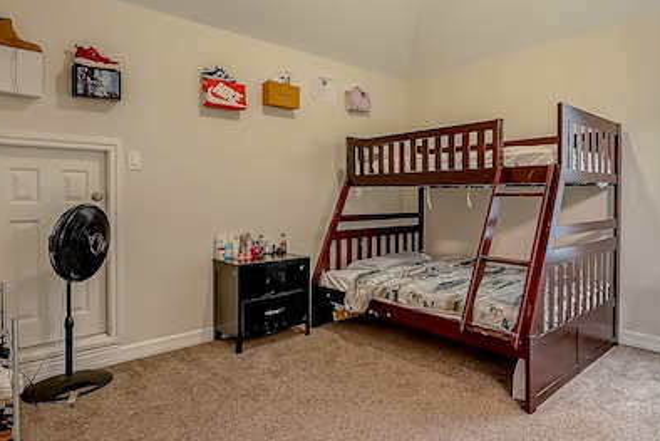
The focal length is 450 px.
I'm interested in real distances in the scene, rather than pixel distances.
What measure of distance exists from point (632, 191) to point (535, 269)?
1371 millimetres

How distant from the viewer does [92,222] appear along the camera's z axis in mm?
2709

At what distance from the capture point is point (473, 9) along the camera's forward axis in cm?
359

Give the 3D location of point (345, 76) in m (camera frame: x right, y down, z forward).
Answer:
(0.17, -1.40, 4.18)

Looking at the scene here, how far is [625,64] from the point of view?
117 inches

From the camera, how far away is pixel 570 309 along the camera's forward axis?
2639 millimetres

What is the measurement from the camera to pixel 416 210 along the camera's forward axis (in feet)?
15.2

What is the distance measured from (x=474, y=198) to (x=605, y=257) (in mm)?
1321

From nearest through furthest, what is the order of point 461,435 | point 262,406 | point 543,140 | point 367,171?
point 461,435 → point 262,406 → point 543,140 → point 367,171

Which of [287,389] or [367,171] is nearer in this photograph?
[287,389]

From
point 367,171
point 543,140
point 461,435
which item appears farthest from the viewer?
point 367,171

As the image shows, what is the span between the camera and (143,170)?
10.6ft

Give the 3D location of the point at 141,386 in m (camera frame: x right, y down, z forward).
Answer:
(-1.06, 0.94, 2.88)

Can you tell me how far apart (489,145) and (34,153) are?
2909 millimetres

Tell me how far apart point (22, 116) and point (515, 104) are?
3.58 m

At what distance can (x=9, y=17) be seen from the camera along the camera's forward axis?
2.72 meters

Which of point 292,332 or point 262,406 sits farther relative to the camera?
point 292,332

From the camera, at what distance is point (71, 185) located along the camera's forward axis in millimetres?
3048

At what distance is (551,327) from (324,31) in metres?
2.92

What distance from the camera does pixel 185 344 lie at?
3.51 metres

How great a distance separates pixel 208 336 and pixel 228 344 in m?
0.20

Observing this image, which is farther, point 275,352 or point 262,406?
point 275,352

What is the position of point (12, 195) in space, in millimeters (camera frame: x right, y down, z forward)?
(-1833, -174, 2878)
